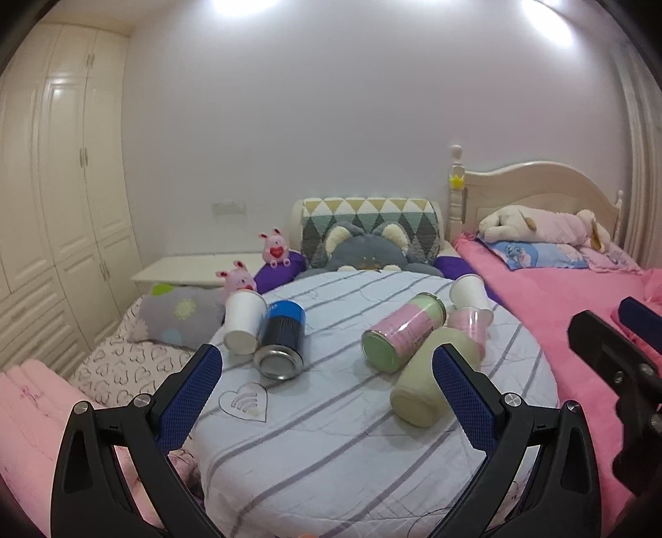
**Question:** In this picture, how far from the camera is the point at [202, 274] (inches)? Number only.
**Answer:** 50.6

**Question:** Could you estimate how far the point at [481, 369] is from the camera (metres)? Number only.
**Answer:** 0.290

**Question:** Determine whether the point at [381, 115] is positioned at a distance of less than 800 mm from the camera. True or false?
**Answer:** false

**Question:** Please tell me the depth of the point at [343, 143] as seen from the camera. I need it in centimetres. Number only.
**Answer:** 119.4

